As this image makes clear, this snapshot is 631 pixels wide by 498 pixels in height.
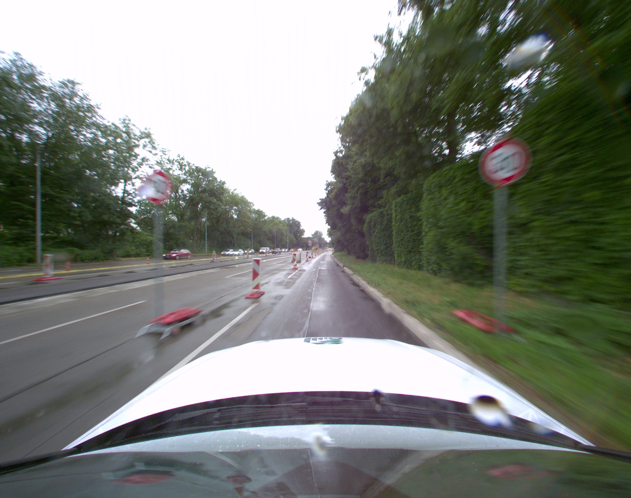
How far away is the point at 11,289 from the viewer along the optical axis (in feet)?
28.1

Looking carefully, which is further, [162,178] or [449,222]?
[449,222]

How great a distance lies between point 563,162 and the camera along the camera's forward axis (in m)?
4.66

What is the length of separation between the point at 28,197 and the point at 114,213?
20.3 ft

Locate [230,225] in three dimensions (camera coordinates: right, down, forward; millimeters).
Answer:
(-21988, -5468, 58265)

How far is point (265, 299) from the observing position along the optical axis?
7.12 meters

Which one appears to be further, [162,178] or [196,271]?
[196,271]

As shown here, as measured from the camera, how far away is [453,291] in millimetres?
6387

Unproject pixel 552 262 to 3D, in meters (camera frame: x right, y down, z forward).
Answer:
(4.94, 0.30, 5.01)

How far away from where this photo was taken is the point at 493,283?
685cm

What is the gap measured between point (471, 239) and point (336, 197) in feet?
57.7

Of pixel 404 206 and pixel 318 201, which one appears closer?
pixel 404 206

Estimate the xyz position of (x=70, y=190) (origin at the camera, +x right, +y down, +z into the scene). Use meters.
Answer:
(-23.49, -5.32, 22.22)

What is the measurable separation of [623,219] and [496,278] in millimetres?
3458

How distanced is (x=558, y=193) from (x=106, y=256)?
35.8m

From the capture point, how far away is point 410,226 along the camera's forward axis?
1348 centimetres

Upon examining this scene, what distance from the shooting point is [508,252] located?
618 centimetres

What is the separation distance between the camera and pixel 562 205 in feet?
15.1

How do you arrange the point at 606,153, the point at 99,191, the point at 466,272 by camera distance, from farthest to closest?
the point at 99,191 → the point at 466,272 → the point at 606,153

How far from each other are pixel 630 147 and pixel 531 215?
1.67 metres

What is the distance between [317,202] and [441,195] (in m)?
20.8

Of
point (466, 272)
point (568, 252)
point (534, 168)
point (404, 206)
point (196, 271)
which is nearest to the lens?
point (568, 252)

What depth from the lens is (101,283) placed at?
10360mm
